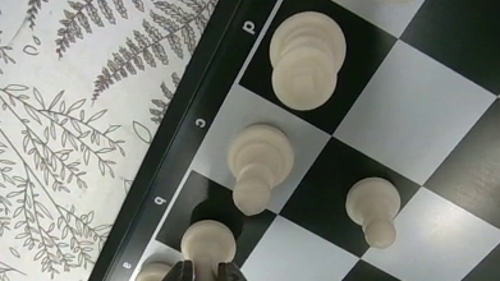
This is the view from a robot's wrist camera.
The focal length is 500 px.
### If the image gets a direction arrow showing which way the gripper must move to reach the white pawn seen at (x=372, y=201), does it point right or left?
right

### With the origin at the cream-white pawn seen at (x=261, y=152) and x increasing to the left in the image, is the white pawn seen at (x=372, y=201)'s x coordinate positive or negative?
negative

